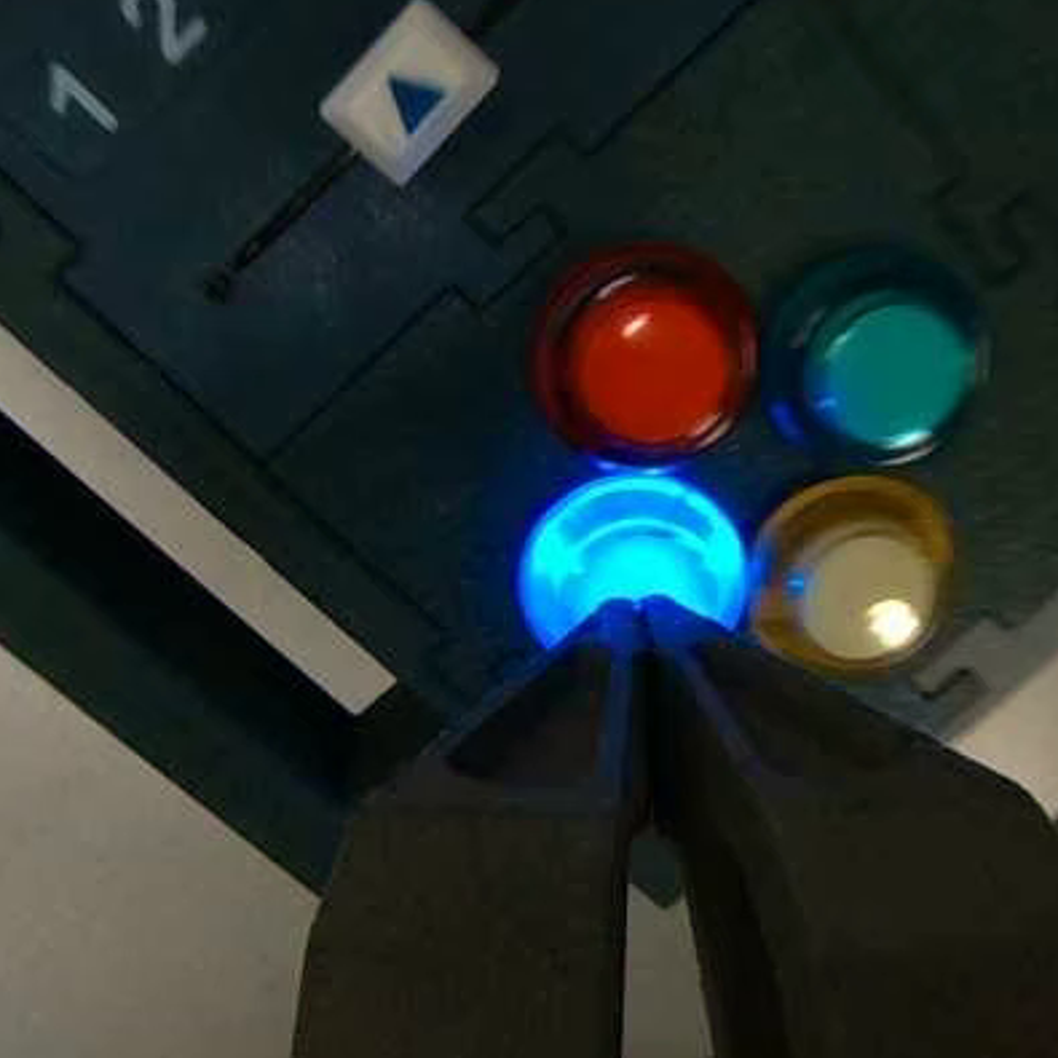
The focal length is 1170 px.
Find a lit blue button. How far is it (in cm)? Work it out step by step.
Position in the image: (633, 553)
Edges: (520, 566), (741, 543)
Span in the image = √((741 − 520)² + (566 − 543)²) = 222 px
True span ≈ 3.2 cm
Depth = focal length × true span / span in the image = 1170 × 3.2 / 222 = 16.9 cm
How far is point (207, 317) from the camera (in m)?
0.156
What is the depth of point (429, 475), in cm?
16.5
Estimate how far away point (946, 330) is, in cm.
15.8
